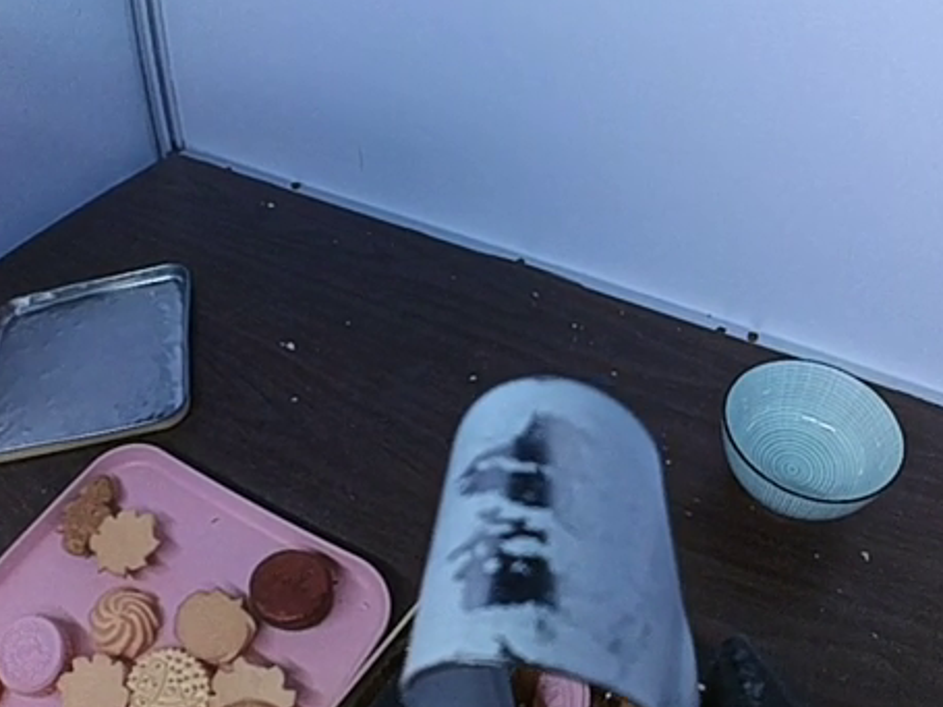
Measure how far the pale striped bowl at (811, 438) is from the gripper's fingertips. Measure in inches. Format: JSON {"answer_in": 14.1}
